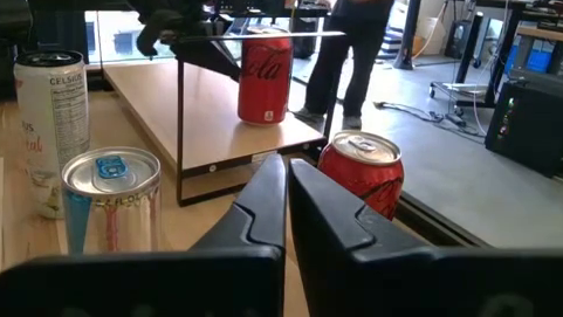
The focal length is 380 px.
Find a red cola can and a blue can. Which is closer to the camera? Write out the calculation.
Red cola can: pixel (266, 53), depth: about 45.3 cm
Blue can: pixel (112, 176), depth: about 20.7 cm
Comparison: 20.7 < 45.3
Closer to the camera: blue can
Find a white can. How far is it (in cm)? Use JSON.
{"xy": [49, 70], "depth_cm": 31.2}
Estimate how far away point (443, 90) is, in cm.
385.9
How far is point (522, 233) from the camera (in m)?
1.80
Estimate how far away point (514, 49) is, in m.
3.09
